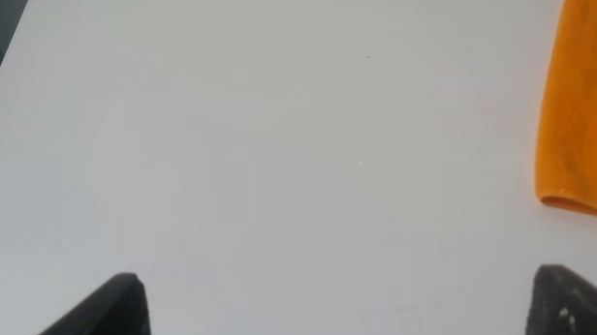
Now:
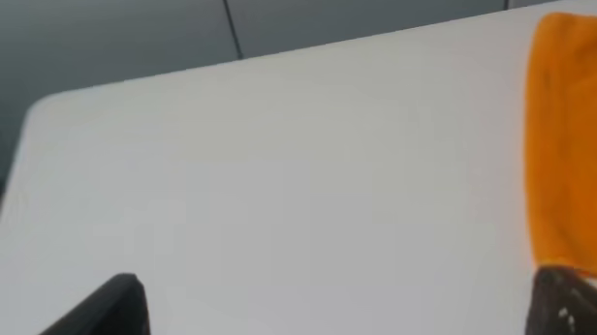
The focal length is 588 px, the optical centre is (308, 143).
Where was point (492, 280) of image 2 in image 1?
[491, 204]
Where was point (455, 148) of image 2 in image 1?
[472, 70]
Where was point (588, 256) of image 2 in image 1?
[594, 192]
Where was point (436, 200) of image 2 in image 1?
[445, 120]
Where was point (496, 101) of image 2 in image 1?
[524, 26]
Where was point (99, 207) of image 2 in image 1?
[98, 85]
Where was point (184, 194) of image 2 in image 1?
[187, 82]
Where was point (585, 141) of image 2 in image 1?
out of view
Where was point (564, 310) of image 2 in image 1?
on the gripper
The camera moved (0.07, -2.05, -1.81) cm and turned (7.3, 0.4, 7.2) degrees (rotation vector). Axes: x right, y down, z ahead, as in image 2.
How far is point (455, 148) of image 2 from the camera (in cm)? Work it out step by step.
Same point in image 1: (472, 70)
Lens distortion: small
With the camera's turn undone = (472, 70) rotated by (-7.3, -0.4, -7.2) degrees = (460, 126)
Parallax in y = 126 - 148 = -22 px
Pixels from centre = 126 - 143 = -17 px
Depth = (focal length · move down - pixels from centre · move ahead) / parallax = (588 · (-2.05) - (-17) · (-1.81)) / (-22) = (-1205.4 - 30.77) / (-22) = -1236.17 / (-22) = 56.2 cm
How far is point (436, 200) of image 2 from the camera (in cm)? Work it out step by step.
Same point in image 1: (445, 120)
Lens distortion: small
With the camera's turn undone = (445, 120) rotated by (-7.3, -0.4, -7.2) degrees = (442, 178)
Parallax in y = 178 - 200 = -22 px
Pixels from centre = 178 - 143 = 35 px
Depth = (focal length · move down - pixels from centre · move ahead) / parallax = (588 · (-2.05) - 35 · (-1.81)) / (-22) = (-1205.4 - (-63.35)) / (-22) = -1142.05 / (-22) = 51.9 cm
